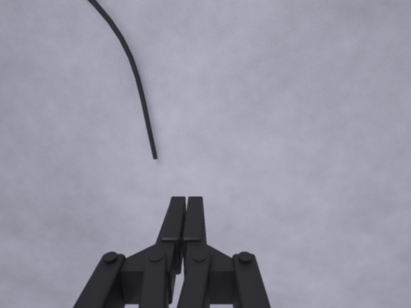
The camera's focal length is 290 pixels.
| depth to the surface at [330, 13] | 6.4 in |
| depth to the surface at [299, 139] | 7.9 in |
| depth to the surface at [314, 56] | 6.9 in |
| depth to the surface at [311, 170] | 8.3 in |
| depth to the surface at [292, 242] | 9.6 in |
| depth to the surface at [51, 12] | 6.5 in |
